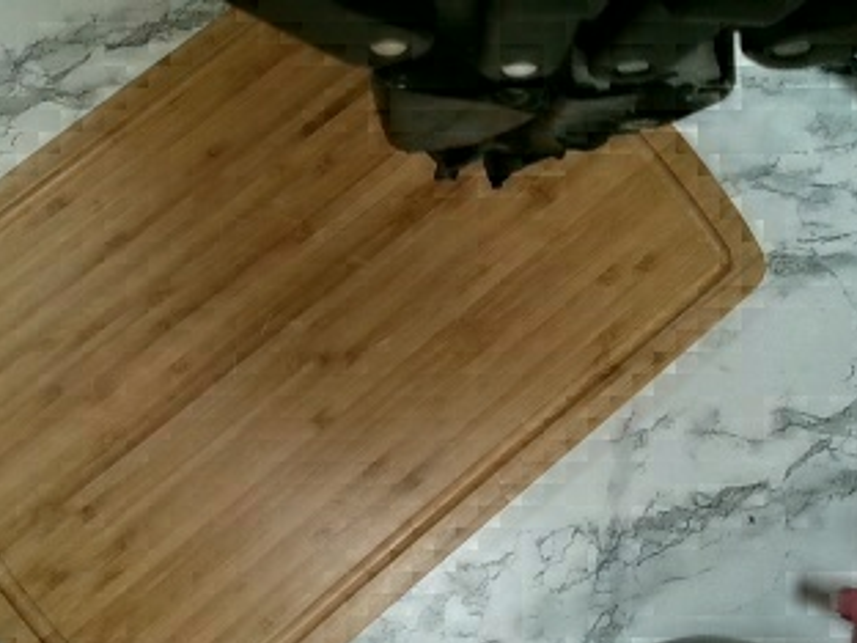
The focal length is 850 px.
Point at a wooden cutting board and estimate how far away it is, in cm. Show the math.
Location: (281, 383)
Edge pixels: (118, 94), (456, 544)
Span in the image = sqrt((456 - 118)^2 + (544 - 94)^2) = 563 px
Physical span ≈ 29.6 cm
Distance from the camera = focal length * physical span / span in the image = 850 * 29.6 / 563 = 44.7 cm
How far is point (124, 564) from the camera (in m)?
0.411
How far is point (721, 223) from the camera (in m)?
0.434
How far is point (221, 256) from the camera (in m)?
0.440
